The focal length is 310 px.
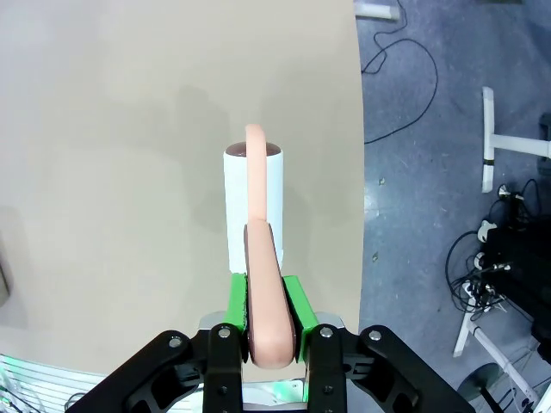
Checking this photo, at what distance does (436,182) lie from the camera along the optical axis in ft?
4.057

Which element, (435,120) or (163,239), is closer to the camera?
(163,239)

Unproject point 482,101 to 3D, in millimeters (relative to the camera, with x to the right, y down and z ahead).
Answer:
(949, -506, 1149)

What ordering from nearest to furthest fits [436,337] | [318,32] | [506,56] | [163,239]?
[318,32] → [163,239] → [506,56] → [436,337]

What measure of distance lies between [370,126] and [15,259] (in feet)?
3.931

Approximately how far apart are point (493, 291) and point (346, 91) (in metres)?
1.527

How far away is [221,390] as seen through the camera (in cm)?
8.0

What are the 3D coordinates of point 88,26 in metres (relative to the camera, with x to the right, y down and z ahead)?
(-0.215, -0.213, 0.265)

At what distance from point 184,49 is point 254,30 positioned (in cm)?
7.4

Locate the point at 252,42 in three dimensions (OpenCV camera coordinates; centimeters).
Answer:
(-2.4, -17.2, 28.4)

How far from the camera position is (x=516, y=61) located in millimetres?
1093

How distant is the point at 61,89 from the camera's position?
11.07 inches

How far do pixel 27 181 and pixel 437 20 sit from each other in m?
1.495

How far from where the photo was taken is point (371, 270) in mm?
1326

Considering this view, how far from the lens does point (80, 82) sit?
28.1 cm

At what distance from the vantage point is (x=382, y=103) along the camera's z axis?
1.147 meters

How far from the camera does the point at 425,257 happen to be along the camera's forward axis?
132.4 centimetres

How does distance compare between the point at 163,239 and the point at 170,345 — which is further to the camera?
the point at 163,239

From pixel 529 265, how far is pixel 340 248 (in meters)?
1.106

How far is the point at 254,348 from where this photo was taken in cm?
11.3

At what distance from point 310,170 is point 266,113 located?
0.075 m

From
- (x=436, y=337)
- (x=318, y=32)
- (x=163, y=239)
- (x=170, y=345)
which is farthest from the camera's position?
(x=436, y=337)

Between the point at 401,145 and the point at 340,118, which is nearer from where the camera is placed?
the point at 340,118
